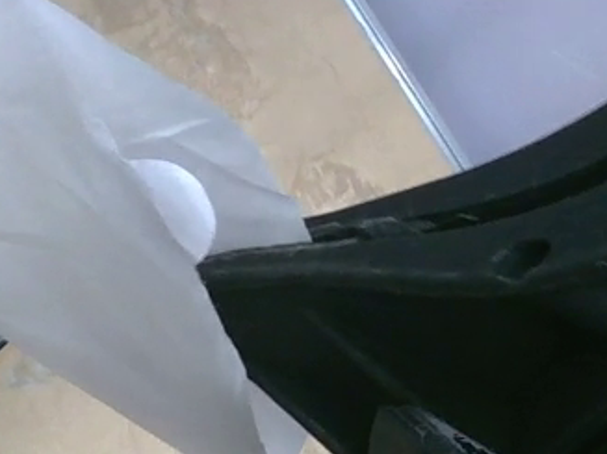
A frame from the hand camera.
Query: Is the gap between the camera and the surface at <320, 325> smaller than 9 centimetres? Answer in JSON.
Result: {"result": false}
Query: Is the gap between the camera and the surface at <231, 176> smaller than 40 centimetres? Answer in JSON.
Result: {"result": true}
Query: Is the gap between the camera and the surface at <585, 0> smaller than 30 centimetres? Answer in JSON.
Result: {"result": false}
Query: Is the gap between the camera and the surface at <82, 6> smaller than 110 centimetres? Answer in JSON.
Result: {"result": true}
Query: Is the gap between the camera and the surface at <520, 256> smaller than 26 centimetres? Answer in JSON.
Result: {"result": true}
Query: Is the gap between the camera and the surface at <229, 167> smaller than 30 centimetres? Answer in JSON.
Result: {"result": true}
Query: 30 centimetres — is the surface at <435, 50> closer than that to the camera? Answer in JSON.
Result: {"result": false}
